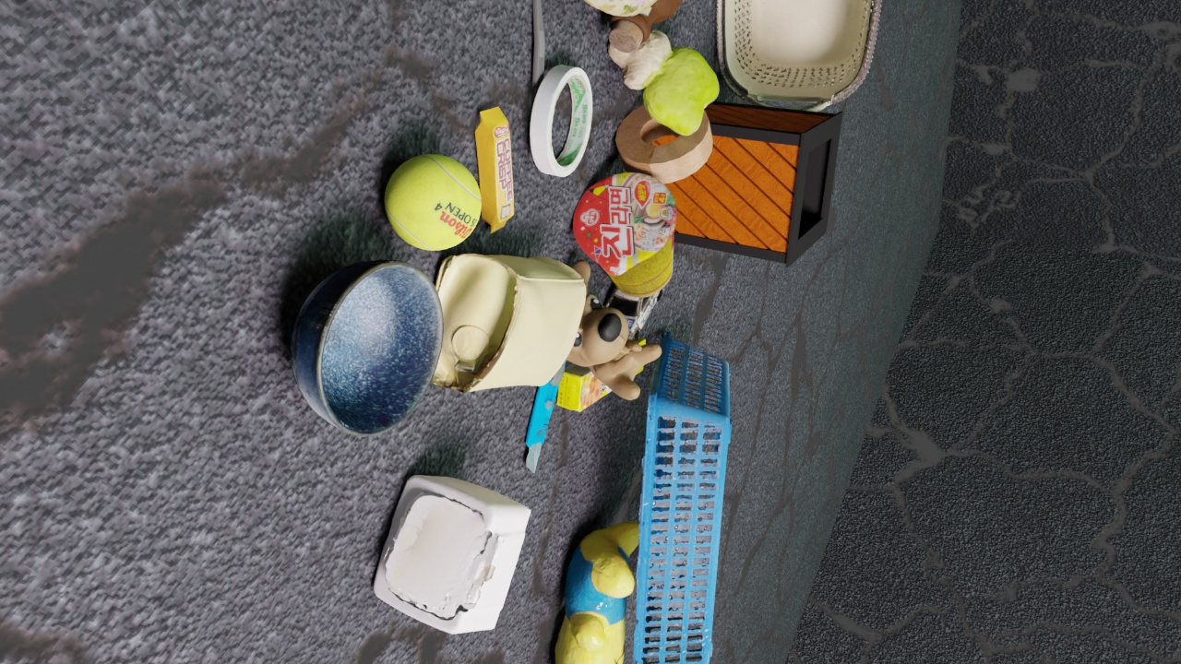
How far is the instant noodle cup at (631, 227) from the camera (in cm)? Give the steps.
Endpoints: (630, 172), (631, 296)
Physical size ≈ 12.5 cm
Size in pixels = sqrt((631 - 630)^2 + (296 - 172)^2) = 124 px
Focal length ≈ 850 px
Depth = focal length * physical size / size in pixels = 850 * 12.5 / 124 = 85.7 cm
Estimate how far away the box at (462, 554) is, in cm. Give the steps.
Endpoints: (473, 483), (427, 625)
Physical size ≈ 11.5 cm
Size in pixels = sqrt((473 - 427)^2 + (625 - 483)^2) = 149 px
Depth = focal length * physical size / size in pixels = 850 * 11.5 / 149 = 65.6 cm
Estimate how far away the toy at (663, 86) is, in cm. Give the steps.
Endpoints: (611, 46), (683, 135)
Physical size ≈ 11.0 cm
Size in pixels = sqrt((683 - 611)^2 + (135 - 46)^2) = 114 px
Depth = focal length * physical size / size in pixels = 850 * 11.0 / 114 = 82.0 cm
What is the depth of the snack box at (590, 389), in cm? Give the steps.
Endpoints: (560, 377), (646, 343)
Physical size ≈ 10.0 cm
Size in pixels = sqrt((646 - 560)^2 + (377 - 343)^2) = 92 px
Depth = focal length * physical size / size in pixels = 850 * 10.0 / 92 = 92.4 cm
